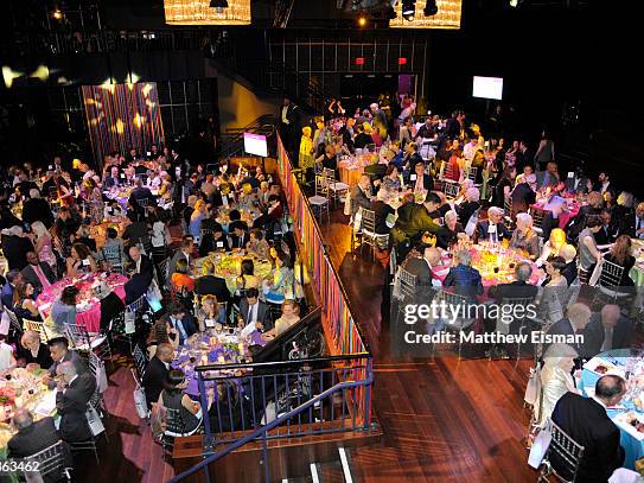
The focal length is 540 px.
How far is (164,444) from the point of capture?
18.1 feet

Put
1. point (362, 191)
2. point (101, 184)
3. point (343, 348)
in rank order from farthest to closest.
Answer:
point (101, 184) > point (362, 191) > point (343, 348)

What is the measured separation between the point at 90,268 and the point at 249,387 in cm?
397

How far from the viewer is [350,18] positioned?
66.6 feet

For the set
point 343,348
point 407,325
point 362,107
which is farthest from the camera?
point 362,107

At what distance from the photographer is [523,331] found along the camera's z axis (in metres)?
6.61

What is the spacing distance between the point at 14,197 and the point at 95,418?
704 cm

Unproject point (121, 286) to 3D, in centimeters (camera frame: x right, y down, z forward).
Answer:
(-281, 63, 767)

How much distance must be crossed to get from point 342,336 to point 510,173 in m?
6.63

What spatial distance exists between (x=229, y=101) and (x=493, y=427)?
649 inches

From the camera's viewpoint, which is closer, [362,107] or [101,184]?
[101,184]

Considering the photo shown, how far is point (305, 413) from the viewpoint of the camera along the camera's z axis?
5638mm

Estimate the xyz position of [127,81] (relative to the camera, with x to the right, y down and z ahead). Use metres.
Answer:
(-5.92, -4.87, 16.61)

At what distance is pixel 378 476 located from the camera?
191 inches

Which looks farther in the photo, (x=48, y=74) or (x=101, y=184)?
(x=48, y=74)

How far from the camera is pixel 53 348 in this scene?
573 centimetres

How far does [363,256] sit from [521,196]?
118 inches

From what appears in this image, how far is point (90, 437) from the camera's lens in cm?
579

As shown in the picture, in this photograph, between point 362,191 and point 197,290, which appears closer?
point 197,290

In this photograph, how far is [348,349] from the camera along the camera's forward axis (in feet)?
18.5

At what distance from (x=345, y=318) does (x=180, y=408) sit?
185cm

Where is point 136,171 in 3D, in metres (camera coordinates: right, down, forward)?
(-4.49, -1.70, 13.24)

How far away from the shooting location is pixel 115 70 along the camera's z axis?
1638cm
